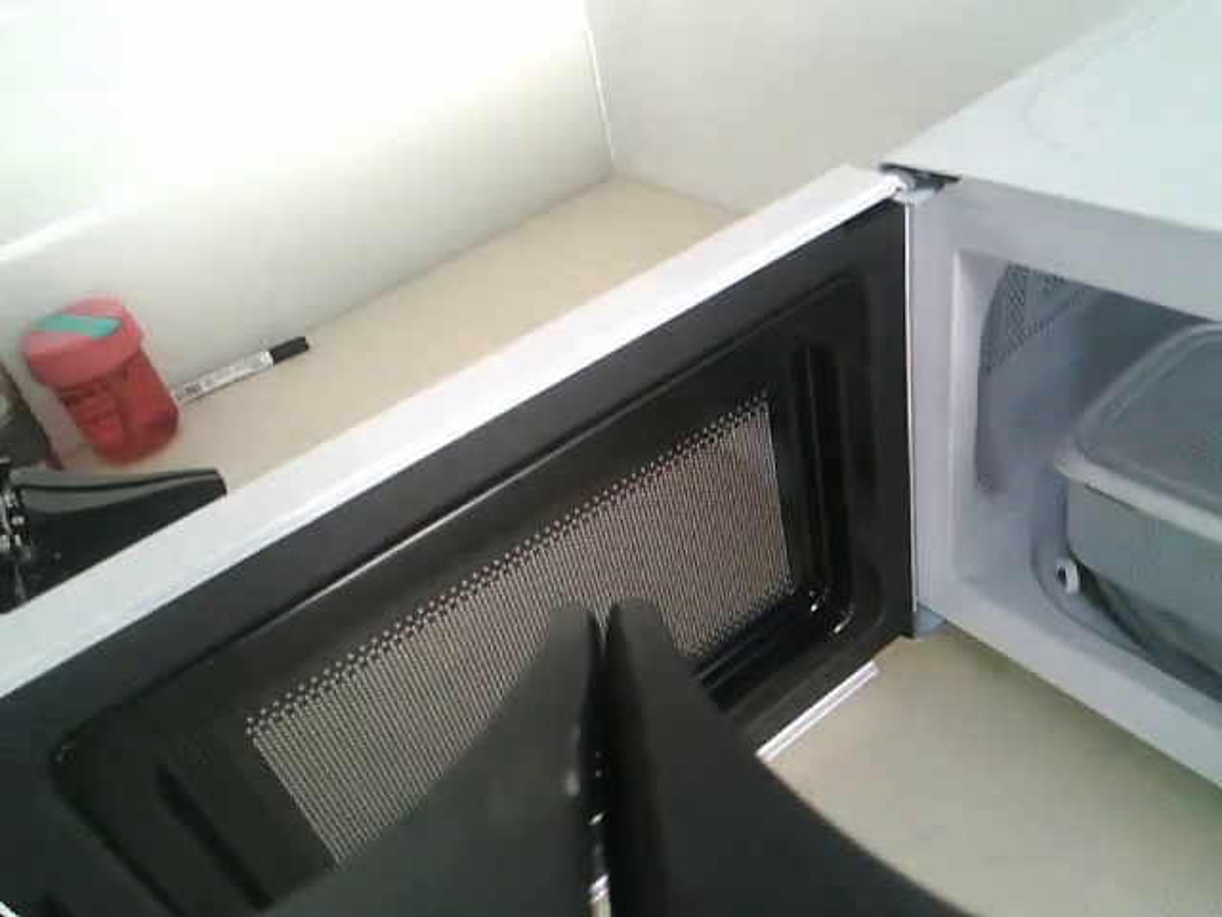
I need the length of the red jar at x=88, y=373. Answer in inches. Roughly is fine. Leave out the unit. 5
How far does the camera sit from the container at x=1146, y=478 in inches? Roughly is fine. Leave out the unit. 15
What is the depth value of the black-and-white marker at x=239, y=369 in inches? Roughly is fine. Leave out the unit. 36
